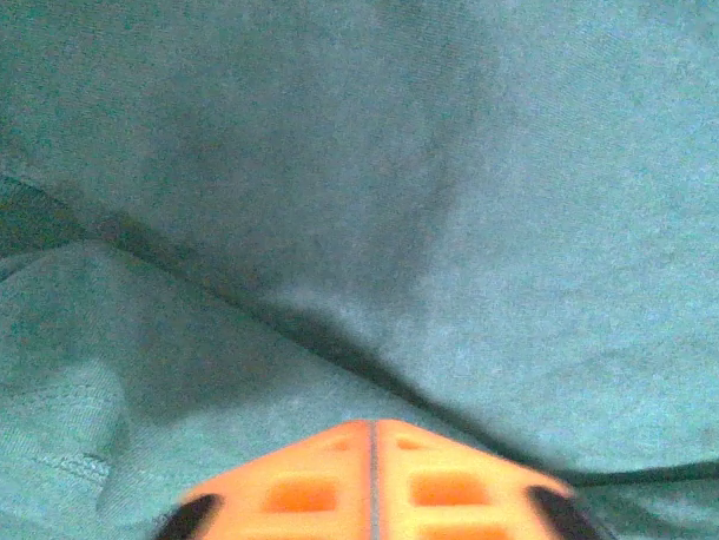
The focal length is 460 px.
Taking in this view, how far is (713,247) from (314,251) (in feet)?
0.445

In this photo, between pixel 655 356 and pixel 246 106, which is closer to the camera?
pixel 246 106

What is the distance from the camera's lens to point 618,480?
16.1 cm

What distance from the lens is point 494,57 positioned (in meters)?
0.139

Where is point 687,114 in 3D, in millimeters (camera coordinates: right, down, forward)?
(107, -51, 147)

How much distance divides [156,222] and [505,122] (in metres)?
0.110

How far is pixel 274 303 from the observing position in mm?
141

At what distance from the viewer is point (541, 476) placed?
6.7cm

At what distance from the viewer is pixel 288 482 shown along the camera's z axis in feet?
0.233

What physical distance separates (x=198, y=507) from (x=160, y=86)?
11.4 cm

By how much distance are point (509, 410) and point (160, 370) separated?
0.364 ft

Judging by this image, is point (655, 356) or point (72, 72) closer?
point (72, 72)

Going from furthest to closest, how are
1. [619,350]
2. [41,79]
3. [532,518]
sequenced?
[619,350], [41,79], [532,518]

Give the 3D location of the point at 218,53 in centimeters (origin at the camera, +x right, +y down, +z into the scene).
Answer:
(-4.0, -6.2, 13.1)

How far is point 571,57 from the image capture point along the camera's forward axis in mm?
141

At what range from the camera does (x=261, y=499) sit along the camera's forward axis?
0.065 metres

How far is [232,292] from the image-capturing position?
5.48 inches

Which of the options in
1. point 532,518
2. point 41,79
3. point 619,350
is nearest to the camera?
point 532,518

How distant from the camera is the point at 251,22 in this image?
0.131 metres

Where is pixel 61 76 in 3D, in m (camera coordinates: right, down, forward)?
(-0.083, -0.054, 0.127)

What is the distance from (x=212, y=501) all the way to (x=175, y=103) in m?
0.110
